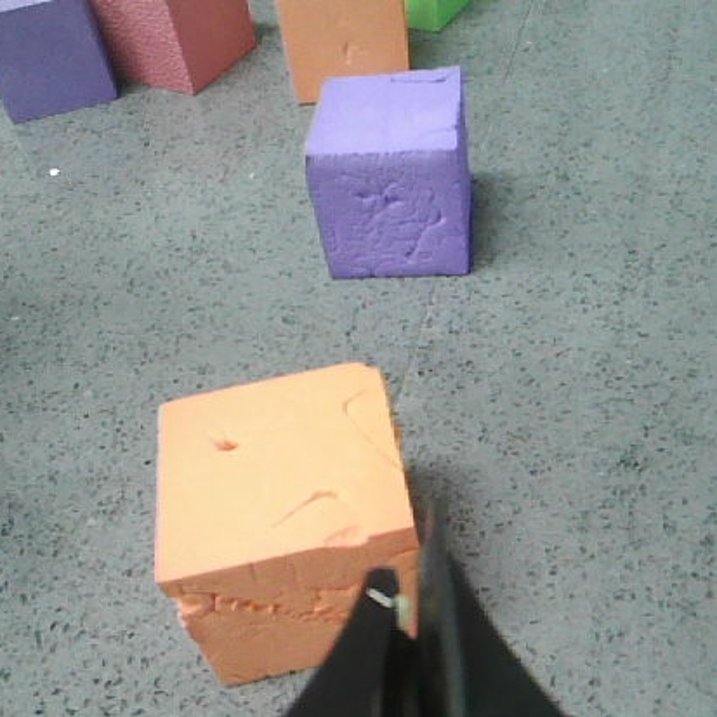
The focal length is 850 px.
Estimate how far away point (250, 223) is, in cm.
39.7
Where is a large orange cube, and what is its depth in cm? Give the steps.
Location: (283, 493)
Opposite edges: (154, 552), (407, 498)
Apparent size = √((407 − 154)² + (552 − 498)²) = 259 px
Real size ≈ 6.3 cm
Distance = focal length × real size ÷ apparent size = 850 × 6.3 ÷ 259 = 20.7 cm
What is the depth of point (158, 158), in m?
0.443
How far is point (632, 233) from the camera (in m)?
0.359
